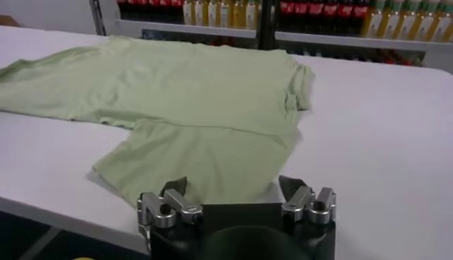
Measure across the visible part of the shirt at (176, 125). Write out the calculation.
Real span ≈ 43.4 cm
Opposite edges: (7, 111), (297, 135)
Span in pixels = sqrt((297 - 7)^2 + (135 - 111)^2) = 291 px
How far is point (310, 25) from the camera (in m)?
1.221
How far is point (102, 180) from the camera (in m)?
0.242
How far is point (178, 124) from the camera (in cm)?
33.4
